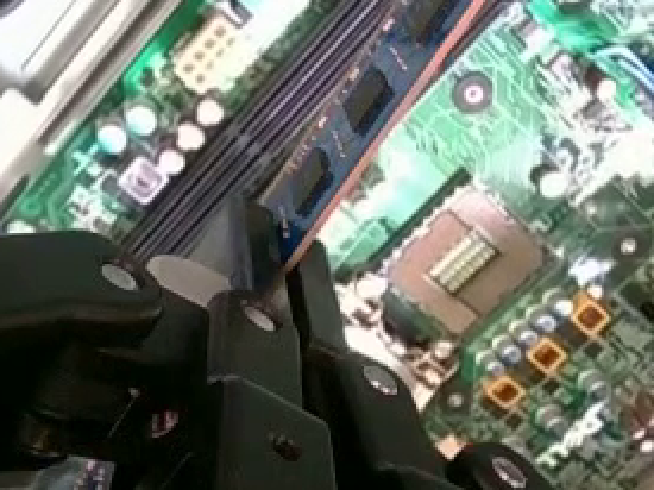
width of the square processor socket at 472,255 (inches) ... 1.6
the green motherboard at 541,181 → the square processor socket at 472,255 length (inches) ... 1.2
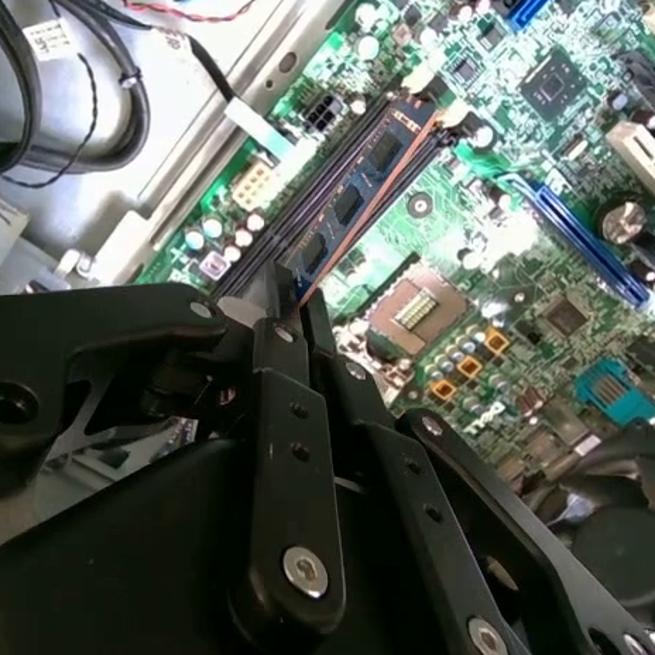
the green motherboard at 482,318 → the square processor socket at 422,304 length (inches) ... 1.3
